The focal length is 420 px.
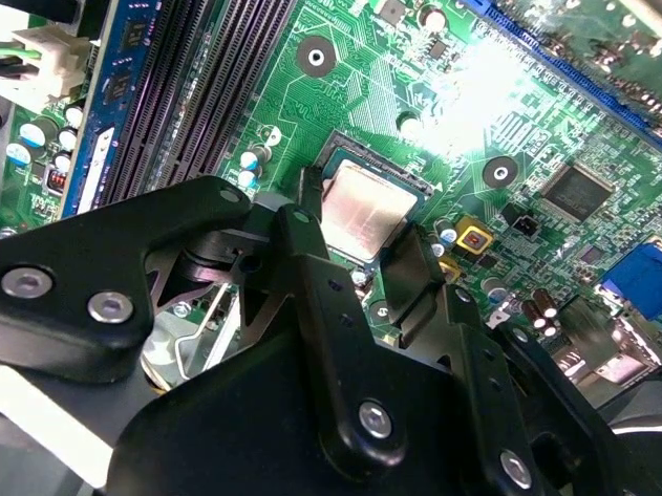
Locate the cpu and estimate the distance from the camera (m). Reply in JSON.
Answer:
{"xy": [363, 210], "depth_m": 0.150}

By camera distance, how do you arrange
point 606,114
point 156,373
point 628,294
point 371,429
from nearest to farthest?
1. point 371,429
2. point 606,114
3. point 628,294
4. point 156,373

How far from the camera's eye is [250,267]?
113 mm

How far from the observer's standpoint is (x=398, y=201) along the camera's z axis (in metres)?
0.149

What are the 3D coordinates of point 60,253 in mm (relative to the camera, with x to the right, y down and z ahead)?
(-46, 1, 69)

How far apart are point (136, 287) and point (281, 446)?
1.40 inches

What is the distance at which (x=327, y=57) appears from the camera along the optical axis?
0.128m

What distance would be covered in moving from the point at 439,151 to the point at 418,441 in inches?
3.98

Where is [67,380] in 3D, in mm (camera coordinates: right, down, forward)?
(-40, 20, 62)

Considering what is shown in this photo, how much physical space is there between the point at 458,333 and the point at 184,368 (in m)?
0.134

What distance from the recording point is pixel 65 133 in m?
0.129

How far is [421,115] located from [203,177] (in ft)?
0.245

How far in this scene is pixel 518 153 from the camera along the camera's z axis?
0.144 meters

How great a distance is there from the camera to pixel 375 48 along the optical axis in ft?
0.416

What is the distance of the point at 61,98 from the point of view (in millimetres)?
122

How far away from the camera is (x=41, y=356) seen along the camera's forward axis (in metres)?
0.059

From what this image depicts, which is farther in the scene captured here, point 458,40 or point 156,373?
point 156,373

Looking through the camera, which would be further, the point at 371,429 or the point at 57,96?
the point at 57,96
